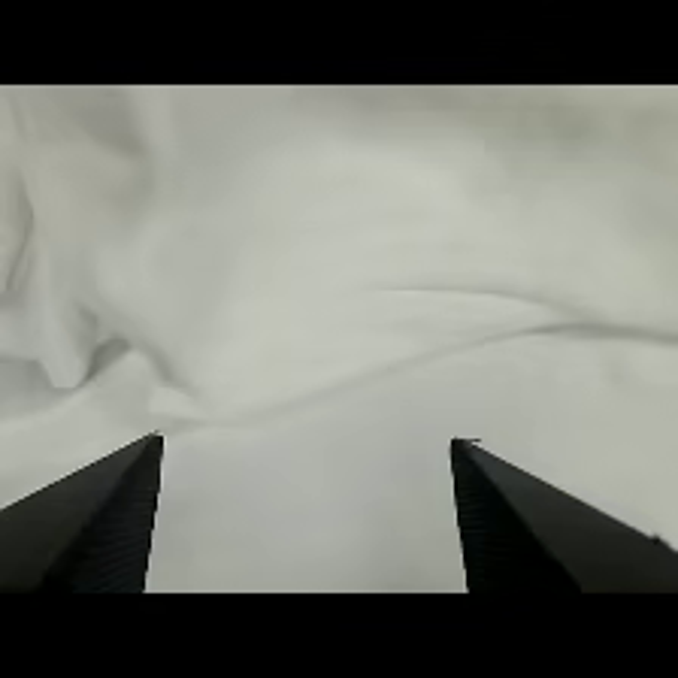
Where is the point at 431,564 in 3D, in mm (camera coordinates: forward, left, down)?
(324, -51, 95)

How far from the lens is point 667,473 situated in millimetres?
385

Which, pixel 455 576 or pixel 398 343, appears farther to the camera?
pixel 455 576

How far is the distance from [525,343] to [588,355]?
4.0cm

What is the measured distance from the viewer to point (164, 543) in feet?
0.805

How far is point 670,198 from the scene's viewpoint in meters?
0.277

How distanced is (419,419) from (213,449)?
82 millimetres

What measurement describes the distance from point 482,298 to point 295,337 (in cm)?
7.4

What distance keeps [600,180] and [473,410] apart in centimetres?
9.7

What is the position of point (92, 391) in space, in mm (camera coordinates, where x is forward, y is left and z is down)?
(207, 64, 12)

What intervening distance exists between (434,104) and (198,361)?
0.103 meters

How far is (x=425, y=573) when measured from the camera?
325 mm

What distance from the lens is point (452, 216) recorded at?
0.234 m

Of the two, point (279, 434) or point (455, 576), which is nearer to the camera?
point (279, 434)

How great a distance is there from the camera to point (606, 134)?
24.6cm

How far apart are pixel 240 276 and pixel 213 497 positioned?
80 mm

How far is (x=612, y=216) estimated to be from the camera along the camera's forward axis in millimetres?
268

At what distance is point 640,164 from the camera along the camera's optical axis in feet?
0.854

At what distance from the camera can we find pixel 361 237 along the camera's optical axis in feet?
0.730

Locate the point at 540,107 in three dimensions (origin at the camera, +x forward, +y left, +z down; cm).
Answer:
(22.8, -7.0, -7.6)

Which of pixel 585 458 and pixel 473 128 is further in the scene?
pixel 585 458
